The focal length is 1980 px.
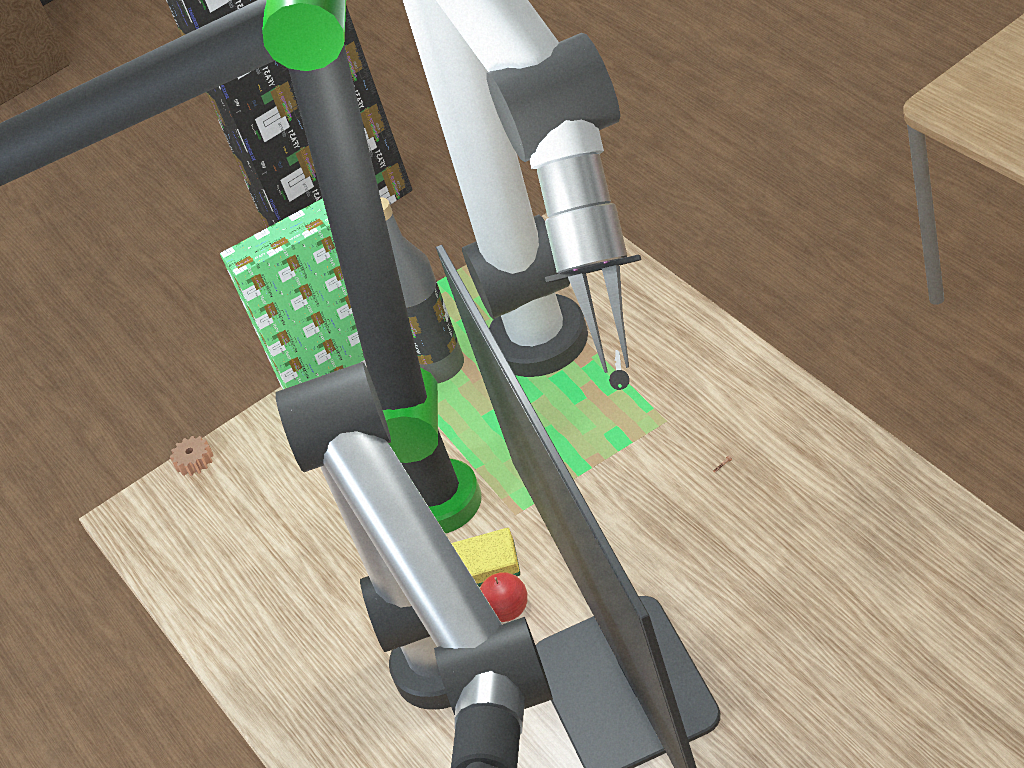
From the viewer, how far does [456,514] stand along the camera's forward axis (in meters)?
2.549

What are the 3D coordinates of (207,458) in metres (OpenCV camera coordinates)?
(-0.424, 0.104, 2.760)

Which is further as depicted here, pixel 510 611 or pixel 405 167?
pixel 405 167

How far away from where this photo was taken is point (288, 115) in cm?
403.2

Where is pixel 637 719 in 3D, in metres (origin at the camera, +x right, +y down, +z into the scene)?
(0.145, 0.387, 2.286)

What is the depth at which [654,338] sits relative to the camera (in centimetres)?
272.8

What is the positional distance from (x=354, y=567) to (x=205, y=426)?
145.6 centimetres

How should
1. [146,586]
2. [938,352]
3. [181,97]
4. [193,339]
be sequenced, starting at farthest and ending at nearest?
[193,339]
[938,352]
[146,586]
[181,97]

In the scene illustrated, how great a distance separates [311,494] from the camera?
2677 mm

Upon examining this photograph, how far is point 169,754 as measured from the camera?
3.403m

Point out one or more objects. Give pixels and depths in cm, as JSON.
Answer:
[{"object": "bottle", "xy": [424, 306], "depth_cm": 267.1}, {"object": "box", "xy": [297, 296], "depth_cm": 266.8}]

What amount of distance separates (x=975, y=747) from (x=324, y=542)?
0.894m

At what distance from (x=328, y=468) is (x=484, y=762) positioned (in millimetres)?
367

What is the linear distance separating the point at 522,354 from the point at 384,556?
0.692 meters

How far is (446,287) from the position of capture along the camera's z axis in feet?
9.531

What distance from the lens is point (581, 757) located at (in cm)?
226.8

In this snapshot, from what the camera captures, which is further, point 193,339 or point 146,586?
point 193,339

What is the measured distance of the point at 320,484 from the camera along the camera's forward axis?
2686mm
